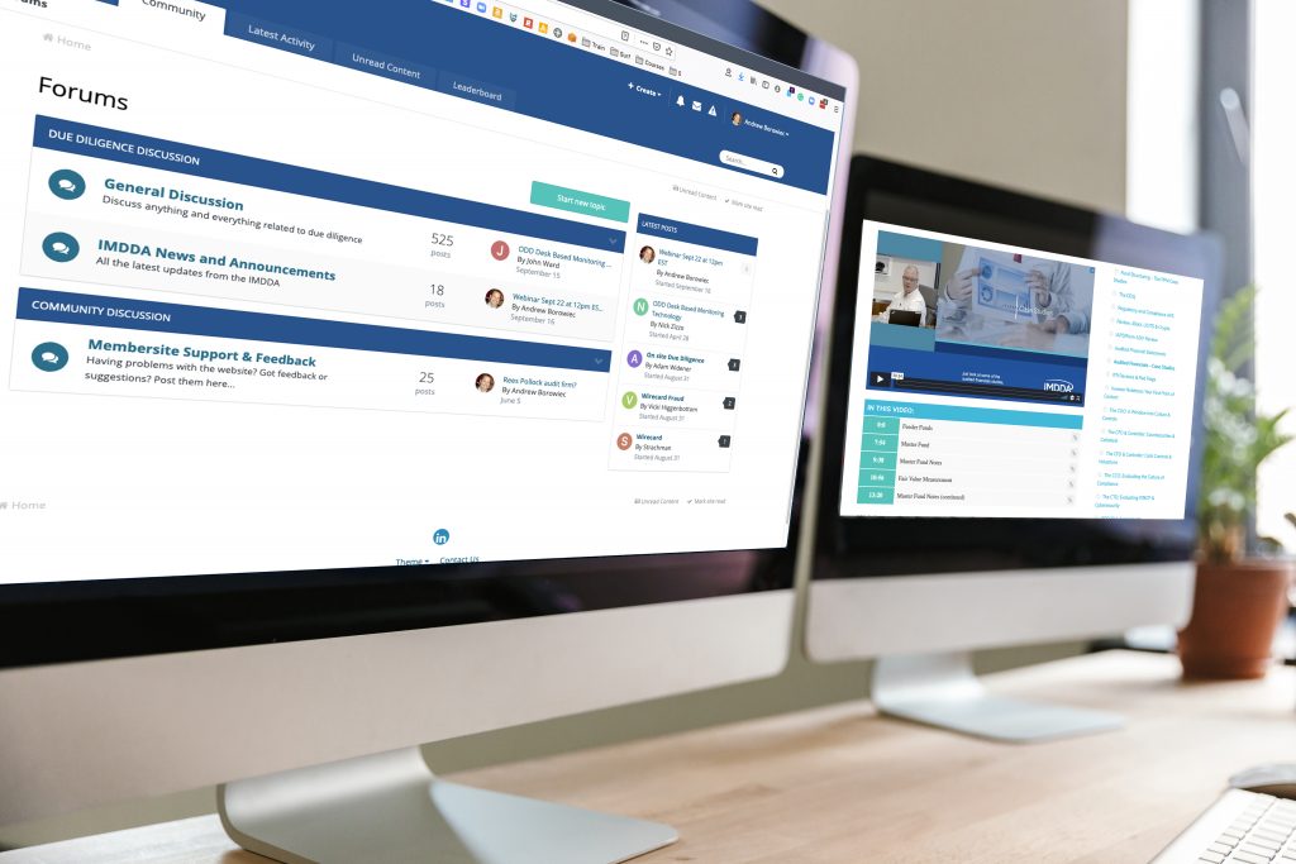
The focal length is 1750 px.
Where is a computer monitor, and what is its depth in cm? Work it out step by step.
Position in the image: (1004, 442)
Endpoints: (957, 726), (1044, 204)
Span in pixels = sqrt((1044 - 957)^2 + (726 - 204)^2) = 529 px
Real span ≈ 46.4 cm
Distance = focal length * real span / span in pixels = 1750 * 46.4 / 529 = 153.5 cm
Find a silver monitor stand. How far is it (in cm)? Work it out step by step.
Position in the image: (971, 701)
Endpoints: (875, 678), (1124, 724)
Span in pixels = sqrt((1124 - 875)^2 + (724 - 678)^2) = 253 px
Real span ≈ 23.7 cm
Distance = focal length * real span / span in pixels = 1750 * 23.7 / 253 = 163.9 cm
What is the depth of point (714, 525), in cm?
127.2
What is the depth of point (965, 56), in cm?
191.7
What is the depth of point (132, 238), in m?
1.00
